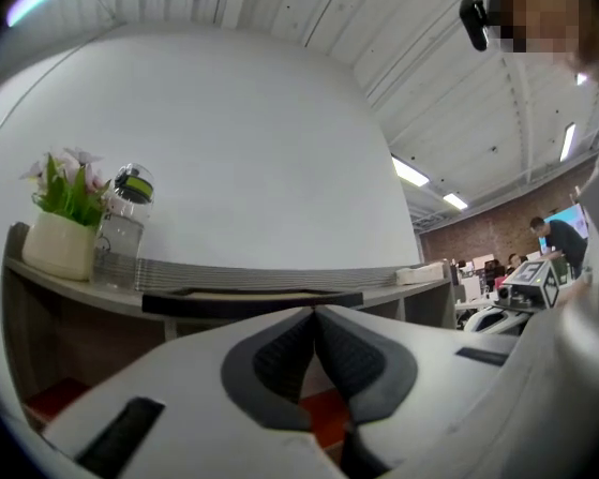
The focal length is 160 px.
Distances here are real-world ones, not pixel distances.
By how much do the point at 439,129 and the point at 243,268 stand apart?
98.84 inches

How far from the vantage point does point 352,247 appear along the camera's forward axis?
15.41 inches

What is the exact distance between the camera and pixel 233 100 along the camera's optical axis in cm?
35.6

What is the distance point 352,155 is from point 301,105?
0.26 meters

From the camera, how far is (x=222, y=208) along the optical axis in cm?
28.7

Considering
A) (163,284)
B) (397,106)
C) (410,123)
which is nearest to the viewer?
(163,284)

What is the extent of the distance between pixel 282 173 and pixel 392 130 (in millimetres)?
1938

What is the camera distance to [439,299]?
33.9 cm

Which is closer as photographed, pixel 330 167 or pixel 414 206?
pixel 330 167

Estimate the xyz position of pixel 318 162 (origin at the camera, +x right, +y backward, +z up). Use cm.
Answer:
(5.3, -41.7, 21.4)

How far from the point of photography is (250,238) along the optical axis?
29.7 centimetres

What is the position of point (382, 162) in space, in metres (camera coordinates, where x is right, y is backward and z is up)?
(0.332, -0.565, 0.308)

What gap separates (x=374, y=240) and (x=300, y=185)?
0.25m

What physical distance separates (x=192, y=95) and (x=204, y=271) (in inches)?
18.90

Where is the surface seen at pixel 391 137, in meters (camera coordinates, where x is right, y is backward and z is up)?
(1.125, -1.593, 1.233)

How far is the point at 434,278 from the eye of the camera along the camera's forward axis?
0.34 m

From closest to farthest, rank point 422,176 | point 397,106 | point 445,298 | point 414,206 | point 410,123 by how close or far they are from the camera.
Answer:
point 445,298 < point 397,106 < point 410,123 < point 422,176 < point 414,206

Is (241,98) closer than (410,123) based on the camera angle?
Yes

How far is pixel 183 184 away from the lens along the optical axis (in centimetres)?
26.5

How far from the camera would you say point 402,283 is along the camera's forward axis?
0.38 metres

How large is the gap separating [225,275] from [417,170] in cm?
225.2

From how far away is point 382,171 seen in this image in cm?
54.2

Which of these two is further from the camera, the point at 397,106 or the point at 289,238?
the point at 397,106
